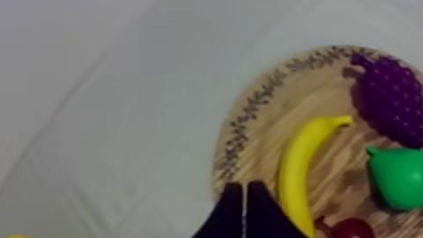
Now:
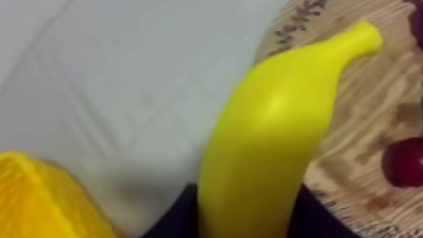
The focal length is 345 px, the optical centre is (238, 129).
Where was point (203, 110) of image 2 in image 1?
[174, 195]
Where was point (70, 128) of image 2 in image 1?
[66, 214]
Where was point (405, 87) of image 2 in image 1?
[350, 155]
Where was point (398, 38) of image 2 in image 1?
[341, 112]
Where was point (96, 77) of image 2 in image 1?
[84, 170]
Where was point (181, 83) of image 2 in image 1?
[154, 174]
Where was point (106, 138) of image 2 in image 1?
[97, 223]
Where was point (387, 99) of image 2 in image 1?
[334, 169]
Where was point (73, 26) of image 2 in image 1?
[61, 125]
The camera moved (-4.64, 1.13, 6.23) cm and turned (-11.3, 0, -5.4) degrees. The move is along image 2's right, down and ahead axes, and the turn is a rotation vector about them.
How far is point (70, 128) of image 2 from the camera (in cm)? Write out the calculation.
Match in image 1: (66, 214)
Lens distortion: too large to triangulate
Depth by eye ≈ 39.2 cm
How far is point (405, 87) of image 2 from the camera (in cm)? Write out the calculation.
Match in image 1: (350, 155)
Lens distortion: too large to triangulate
Depth by eye ≈ 34.5 cm
